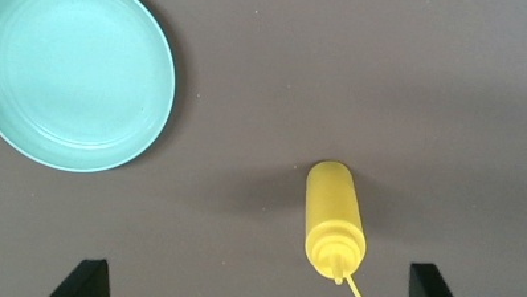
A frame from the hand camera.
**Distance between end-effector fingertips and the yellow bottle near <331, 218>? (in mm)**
248 mm

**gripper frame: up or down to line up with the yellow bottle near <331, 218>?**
down

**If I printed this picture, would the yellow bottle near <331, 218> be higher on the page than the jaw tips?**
yes

